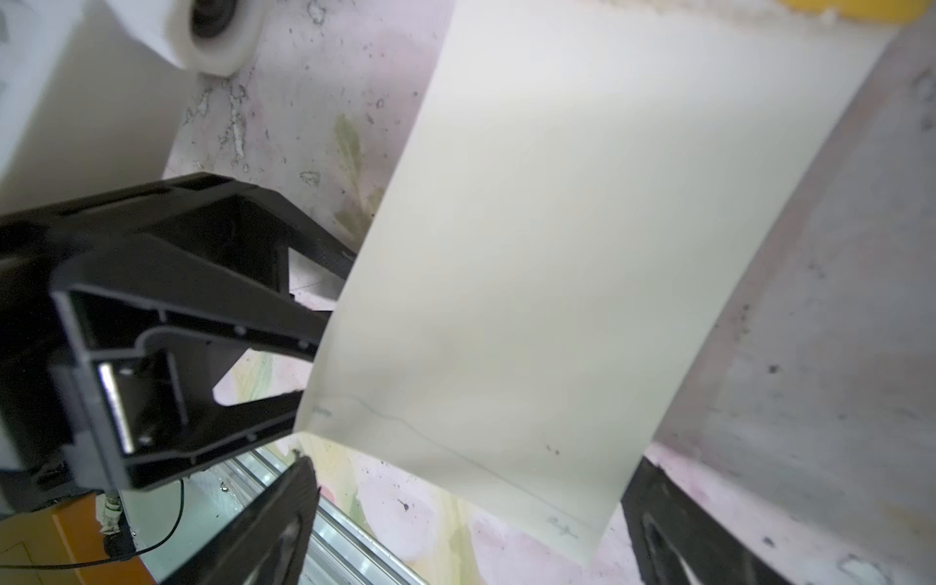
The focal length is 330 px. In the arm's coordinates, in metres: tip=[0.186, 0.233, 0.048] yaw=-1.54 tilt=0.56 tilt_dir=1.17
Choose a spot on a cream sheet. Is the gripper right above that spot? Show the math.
Cream sheet: pixel (615, 141)
Spot straight below the gripper: (517, 400)
Offset right in the picture ≈ 0.029 m
Offset up in the picture ≈ 0.086 m
Picture right, in the arm's axes = (cos(yaw), sin(yaw)) = (cos(-1.54), sin(-1.54)) = (0.031, -1.000)
Picture up, in the arm's axes = (-sin(yaw), cos(yaw)) = (1.000, 0.031)
Move = offset right * picture right + offset up * picture up = 0.029 * (0.031, -1.000) + 0.086 * (1.000, 0.031) = (0.087, -0.026) m
Goal = tip + move = (0.186, 0.233) + (0.087, -0.026) = (0.273, 0.207) m
Length of the move = sqrt(0.087^2 + (-0.026)^2) = 0.091 m
Lined up (within 0.02 m)? 0.091 >= 0.02, so no
